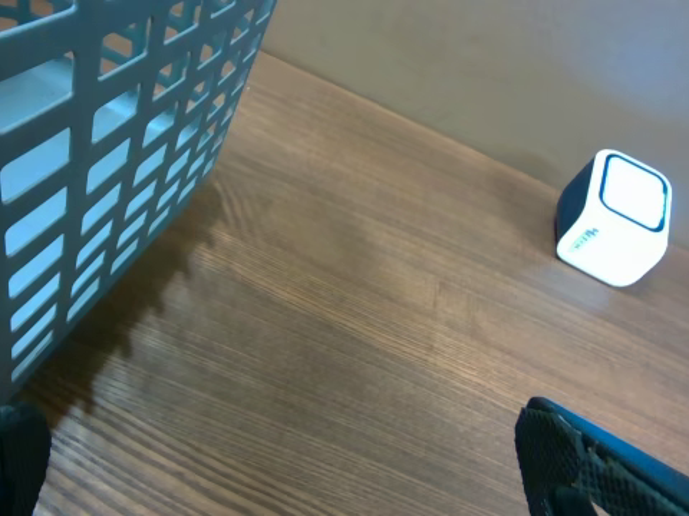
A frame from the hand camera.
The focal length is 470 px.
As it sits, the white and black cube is 3.4 inches tall.
